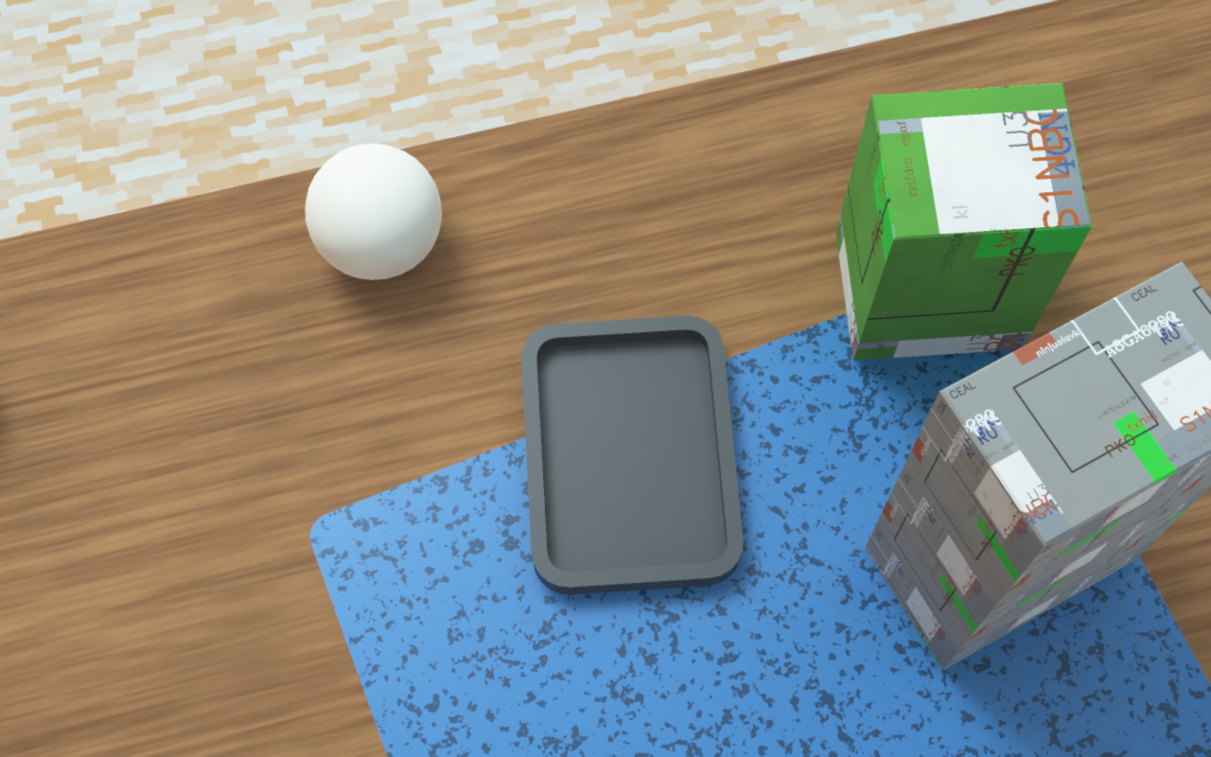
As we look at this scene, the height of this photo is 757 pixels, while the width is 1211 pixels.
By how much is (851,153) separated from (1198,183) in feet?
0.501

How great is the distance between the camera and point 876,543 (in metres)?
0.658

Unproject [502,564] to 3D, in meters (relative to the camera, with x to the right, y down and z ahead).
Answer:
(-0.041, 0.075, 0.676)

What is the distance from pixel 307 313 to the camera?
28.30 inches

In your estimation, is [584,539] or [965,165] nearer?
[965,165]

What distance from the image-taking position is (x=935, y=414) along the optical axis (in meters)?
0.532

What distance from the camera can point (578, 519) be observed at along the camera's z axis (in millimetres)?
680

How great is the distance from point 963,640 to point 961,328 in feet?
0.446

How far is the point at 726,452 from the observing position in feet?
2.234

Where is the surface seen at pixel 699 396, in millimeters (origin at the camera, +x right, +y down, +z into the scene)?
(39, 7, 700)

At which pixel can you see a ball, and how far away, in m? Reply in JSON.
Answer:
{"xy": [373, 211], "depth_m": 0.677}

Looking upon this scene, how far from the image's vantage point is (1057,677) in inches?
25.88

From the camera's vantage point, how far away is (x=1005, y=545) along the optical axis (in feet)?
1.738

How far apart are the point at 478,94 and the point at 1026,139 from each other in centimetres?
109.5

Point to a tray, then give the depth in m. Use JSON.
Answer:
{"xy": [630, 455], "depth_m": 0.690}

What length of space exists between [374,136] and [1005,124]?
1.096m

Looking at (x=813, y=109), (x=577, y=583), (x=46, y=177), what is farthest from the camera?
(x=46, y=177)

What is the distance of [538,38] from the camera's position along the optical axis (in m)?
1.683

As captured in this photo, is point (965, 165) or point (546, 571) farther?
point (546, 571)
